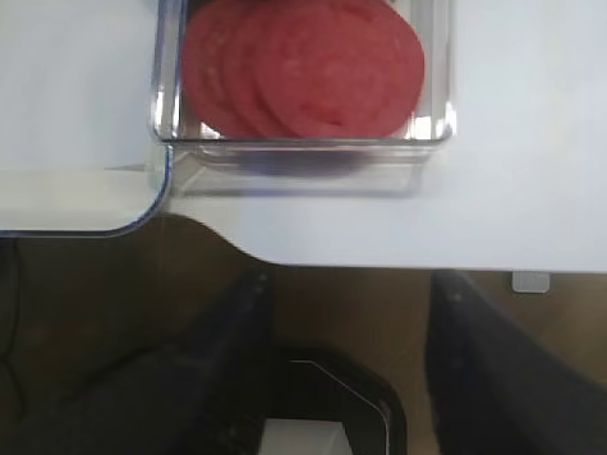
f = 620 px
**Seen from my wrist camera, is the red round slice at (341, 60) above or below my line, and how far? I need it in cm. Tell me briefly.**
2.3 centimetres up in the tool frame.

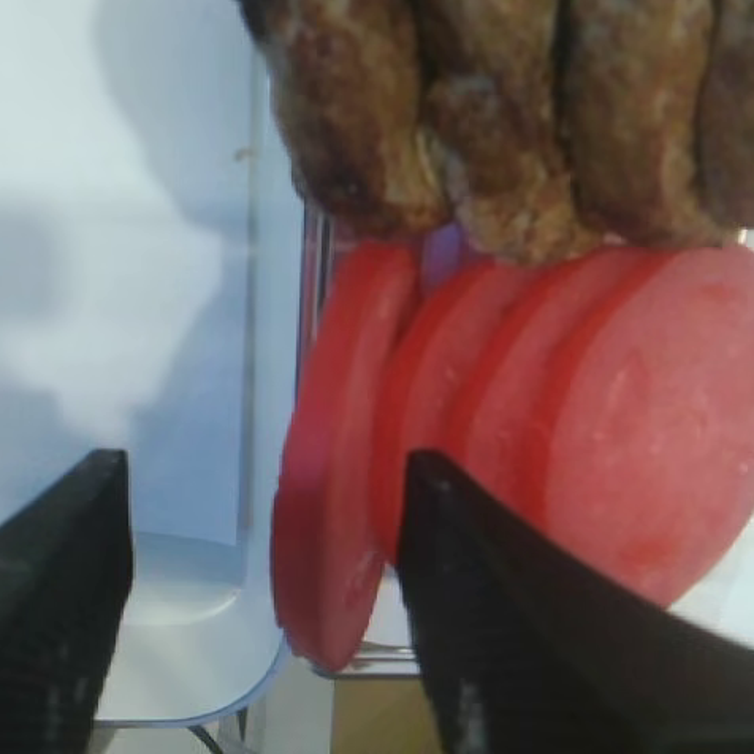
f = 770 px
**Seen from my wrist camera, is the red round slice at (433, 361) above or below my line, and how far? I need it in cm. Tell me briefly.**
2.0 centimetres up in the tool frame.

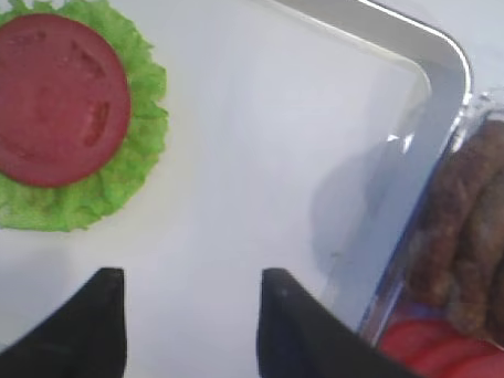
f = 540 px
**Seen from my wrist camera, is the red round slice at (44, 90) above or below my line, and how far? I need it in cm. Tell me briefly.**
2.6 centimetres up in the tool frame.

